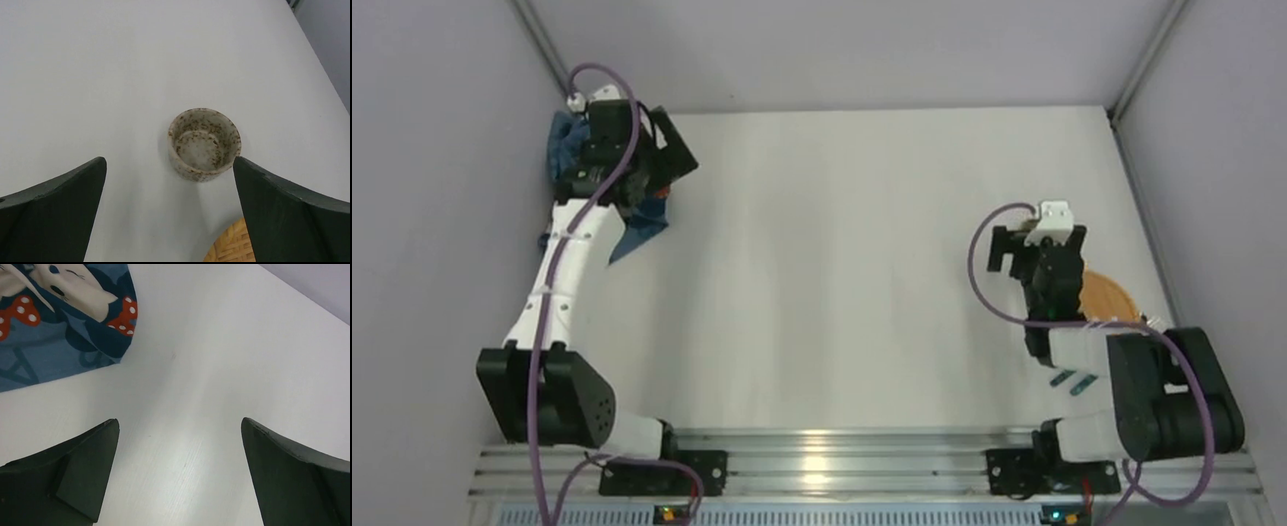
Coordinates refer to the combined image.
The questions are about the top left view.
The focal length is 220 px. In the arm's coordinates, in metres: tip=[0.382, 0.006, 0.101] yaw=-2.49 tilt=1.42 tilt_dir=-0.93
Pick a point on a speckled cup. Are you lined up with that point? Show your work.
Speckled cup: pixel (203, 144)
Going straight down, the gripper lands at: (164, 193)
Offset right in the picture ≈ 0.043 m
Offset up in the picture ≈ 0.054 m
Picture right, in the arm's axes = (cos(yaw), sin(yaw)) = (cos(-2.49), sin(-2.49)) = (-0.795, -0.606)
Picture up, in the arm's axes = (-sin(yaw), cos(yaw)) = (0.606, -0.795)
Move = offset right × picture right + offset up × picture up = 0.043 × (-0.795, -0.606) + 0.054 × (0.606, -0.795) = (-0.001, -0.069) m
New position = tip + move = (0.382, 0.006) + (-0.001, -0.069) = (0.381, -0.063) m
Distance to move = √((-0.001)² + (-0.069)²) = 0.069 m
Lined up (within 0.02 m)? 0.069 ≥ 0.02, so no
